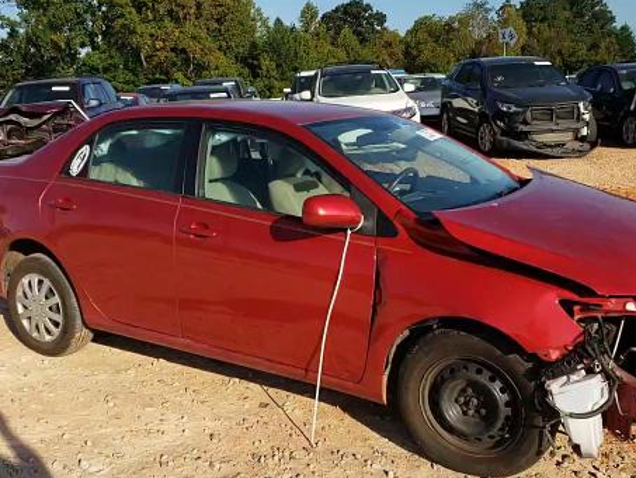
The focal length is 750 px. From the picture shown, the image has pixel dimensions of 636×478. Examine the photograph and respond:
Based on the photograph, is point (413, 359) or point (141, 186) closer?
point (413, 359)

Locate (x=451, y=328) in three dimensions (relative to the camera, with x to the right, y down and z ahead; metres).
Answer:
(0.60, 0.40, 3.38)

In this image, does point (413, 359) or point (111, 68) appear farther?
point (111, 68)

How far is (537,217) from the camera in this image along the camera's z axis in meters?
3.59

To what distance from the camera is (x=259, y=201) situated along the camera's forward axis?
400 centimetres

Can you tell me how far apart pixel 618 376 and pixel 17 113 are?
11.5 metres

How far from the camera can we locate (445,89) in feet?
52.7

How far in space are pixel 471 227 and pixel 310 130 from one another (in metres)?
1.09

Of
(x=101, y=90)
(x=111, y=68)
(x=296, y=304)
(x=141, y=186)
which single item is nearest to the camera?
(x=296, y=304)

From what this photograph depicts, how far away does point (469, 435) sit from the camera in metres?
3.43

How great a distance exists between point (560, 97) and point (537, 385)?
37.0 feet

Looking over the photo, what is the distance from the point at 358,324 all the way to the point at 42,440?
5.85ft

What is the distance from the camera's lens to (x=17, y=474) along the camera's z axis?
11.7ft

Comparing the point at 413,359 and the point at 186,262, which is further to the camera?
the point at 186,262

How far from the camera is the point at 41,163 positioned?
4.98 meters

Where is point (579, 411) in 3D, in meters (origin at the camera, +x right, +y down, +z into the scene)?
(1.09, 0.72, 3.12)

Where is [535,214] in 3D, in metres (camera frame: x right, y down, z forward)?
(1.05, -0.12, 3.63)

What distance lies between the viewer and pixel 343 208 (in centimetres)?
348

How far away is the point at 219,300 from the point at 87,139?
1.55m

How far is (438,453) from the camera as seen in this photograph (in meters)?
3.50

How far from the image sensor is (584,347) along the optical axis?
10.3 feet

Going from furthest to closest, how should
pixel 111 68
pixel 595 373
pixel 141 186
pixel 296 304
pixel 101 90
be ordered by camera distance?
pixel 111 68 → pixel 101 90 → pixel 141 186 → pixel 296 304 → pixel 595 373

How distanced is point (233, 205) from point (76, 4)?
53.1m
